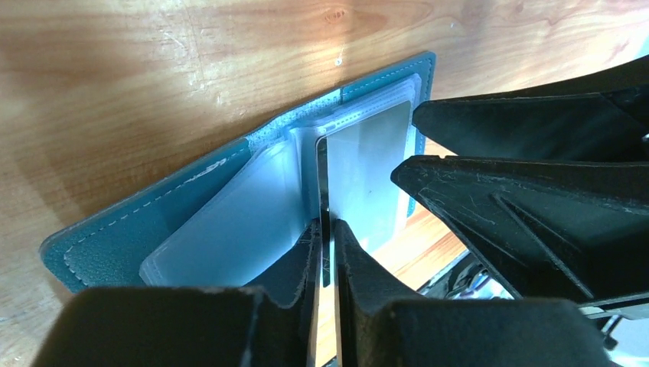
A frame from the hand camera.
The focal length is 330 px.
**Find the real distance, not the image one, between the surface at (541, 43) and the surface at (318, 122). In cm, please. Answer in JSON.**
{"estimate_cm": 19.9}

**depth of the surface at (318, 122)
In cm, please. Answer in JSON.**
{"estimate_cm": 12.2}

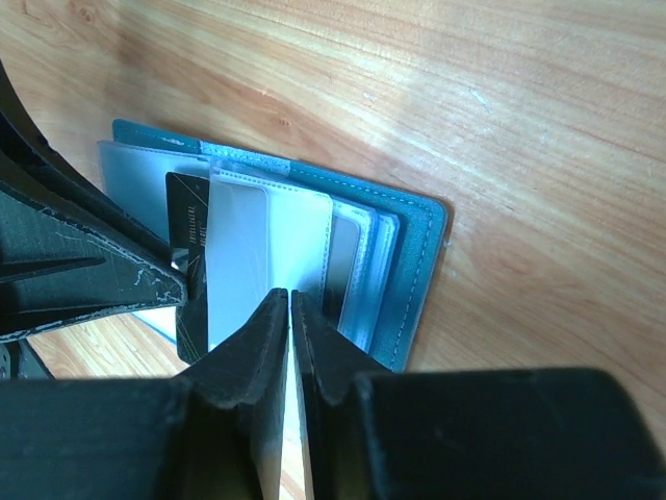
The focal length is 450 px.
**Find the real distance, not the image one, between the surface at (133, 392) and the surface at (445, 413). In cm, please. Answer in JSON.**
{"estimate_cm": 2.3}

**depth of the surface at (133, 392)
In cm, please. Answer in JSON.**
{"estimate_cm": 3.2}

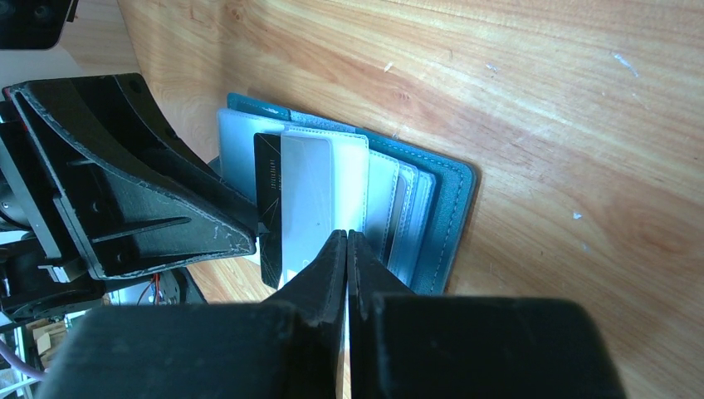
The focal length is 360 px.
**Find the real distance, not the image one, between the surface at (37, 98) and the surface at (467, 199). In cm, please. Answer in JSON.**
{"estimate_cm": 18.0}

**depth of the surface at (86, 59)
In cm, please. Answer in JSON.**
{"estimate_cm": 36.8}

